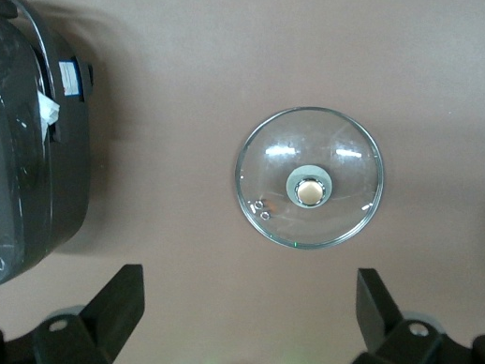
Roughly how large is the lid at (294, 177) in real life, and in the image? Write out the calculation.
Actual size ≈ 23.9 cm
Opposite edges: (236, 177), (383, 177)
Size in pixels = 383 - 236 = 147 px
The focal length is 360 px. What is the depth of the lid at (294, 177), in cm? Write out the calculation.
Depth = focal length · actual size / size in pixels = 360 · 23.9 / 147 = 58.5 cm
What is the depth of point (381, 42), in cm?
55.2
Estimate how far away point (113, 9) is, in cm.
55.6
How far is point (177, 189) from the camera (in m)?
0.611
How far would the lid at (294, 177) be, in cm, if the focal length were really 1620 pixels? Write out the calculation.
Depth = focal length · actual size / size in pixels = 1620 · 23.9 / 147 = 263.4 cm
